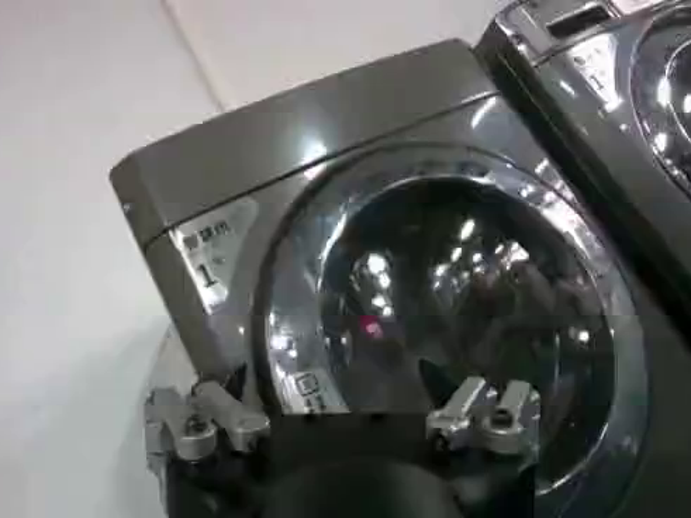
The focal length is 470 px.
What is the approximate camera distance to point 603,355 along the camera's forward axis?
660 mm

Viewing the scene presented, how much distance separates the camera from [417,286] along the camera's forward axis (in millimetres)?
696

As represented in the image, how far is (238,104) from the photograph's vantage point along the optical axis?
1497 mm

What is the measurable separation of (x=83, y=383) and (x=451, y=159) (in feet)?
3.22

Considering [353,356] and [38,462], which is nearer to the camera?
[353,356]

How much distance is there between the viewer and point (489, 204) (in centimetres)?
71.0

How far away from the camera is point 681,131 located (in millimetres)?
864

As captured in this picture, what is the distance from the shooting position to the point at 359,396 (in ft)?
1.98

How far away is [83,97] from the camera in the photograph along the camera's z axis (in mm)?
1375

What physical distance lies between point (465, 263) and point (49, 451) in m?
1.00

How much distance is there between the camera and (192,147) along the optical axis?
2.085 ft

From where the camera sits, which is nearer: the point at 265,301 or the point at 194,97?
the point at 265,301

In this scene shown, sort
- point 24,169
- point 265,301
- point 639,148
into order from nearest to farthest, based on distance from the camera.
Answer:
point 265,301, point 639,148, point 24,169

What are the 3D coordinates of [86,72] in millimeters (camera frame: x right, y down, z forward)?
(-821, -591, 1408)

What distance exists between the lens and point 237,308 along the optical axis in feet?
1.90

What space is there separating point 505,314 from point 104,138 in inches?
48.53

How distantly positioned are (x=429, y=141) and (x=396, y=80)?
0.15 m

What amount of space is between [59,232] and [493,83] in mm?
1120

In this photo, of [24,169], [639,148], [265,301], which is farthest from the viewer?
[24,169]

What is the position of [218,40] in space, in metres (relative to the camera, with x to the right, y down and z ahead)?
(-0.439, -0.757, 1.573)

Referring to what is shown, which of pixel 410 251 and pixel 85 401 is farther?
pixel 85 401

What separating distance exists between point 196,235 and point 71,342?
74.0cm

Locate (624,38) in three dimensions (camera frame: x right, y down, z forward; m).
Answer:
(0.519, -0.412, 0.902)
